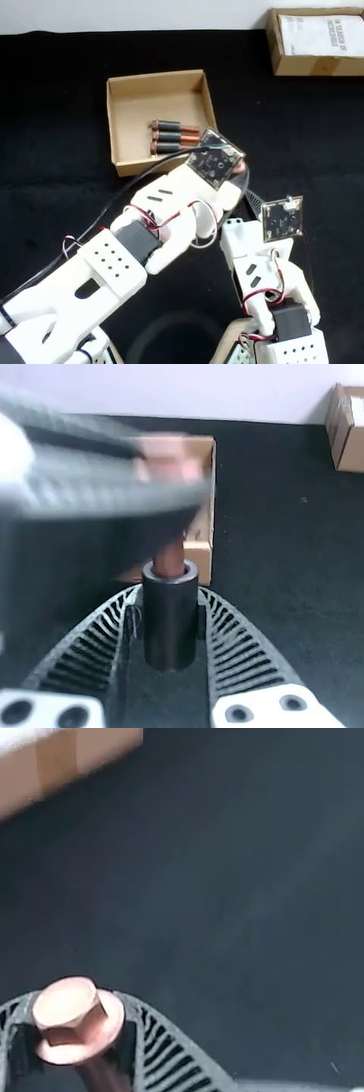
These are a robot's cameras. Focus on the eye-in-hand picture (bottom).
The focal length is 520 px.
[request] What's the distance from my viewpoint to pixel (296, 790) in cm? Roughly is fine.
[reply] 47 cm.
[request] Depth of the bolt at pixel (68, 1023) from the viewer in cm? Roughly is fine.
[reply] 11 cm.
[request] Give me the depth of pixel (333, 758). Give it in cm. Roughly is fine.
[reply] 51 cm.
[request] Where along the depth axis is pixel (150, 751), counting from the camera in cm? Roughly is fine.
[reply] 48 cm.
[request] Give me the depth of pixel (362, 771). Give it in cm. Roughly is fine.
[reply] 50 cm.
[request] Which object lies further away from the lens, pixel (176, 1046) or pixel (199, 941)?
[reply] Pixel (199, 941).
